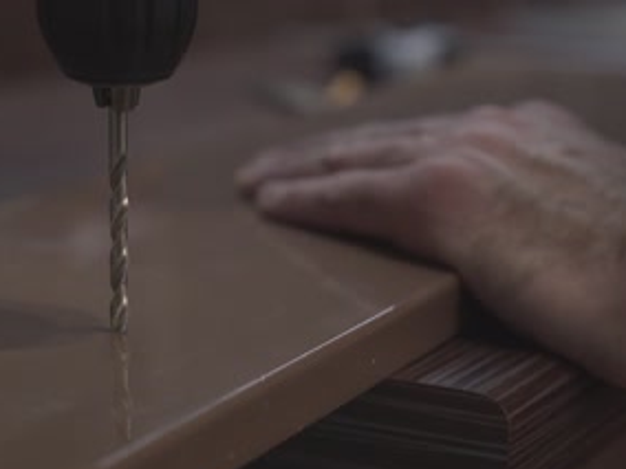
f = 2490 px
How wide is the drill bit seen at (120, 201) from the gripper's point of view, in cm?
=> Around 0.6 centimeters.
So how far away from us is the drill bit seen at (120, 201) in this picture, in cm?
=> Around 82.0 centimeters.
